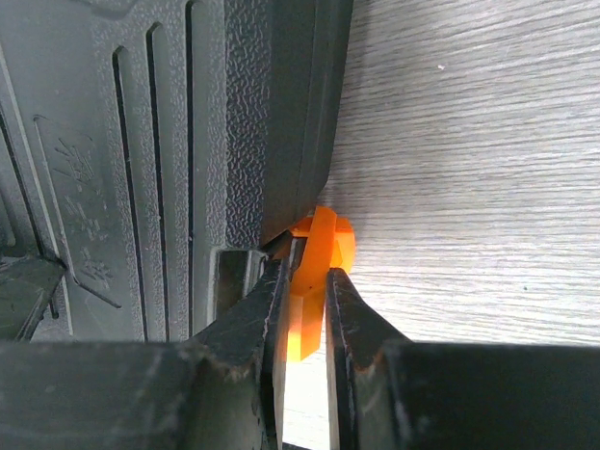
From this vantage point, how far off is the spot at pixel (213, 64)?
Around 10.2 centimeters.
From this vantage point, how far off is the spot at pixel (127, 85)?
Around 11.7 centimeters.
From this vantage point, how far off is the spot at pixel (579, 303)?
Around 15.4 centimeters.
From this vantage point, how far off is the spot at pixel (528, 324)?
Around 16.7 centimeters.
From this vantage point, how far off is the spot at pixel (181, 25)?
Around 10.0 centimeters.
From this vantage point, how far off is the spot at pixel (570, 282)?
Around 15.2 centimeters.
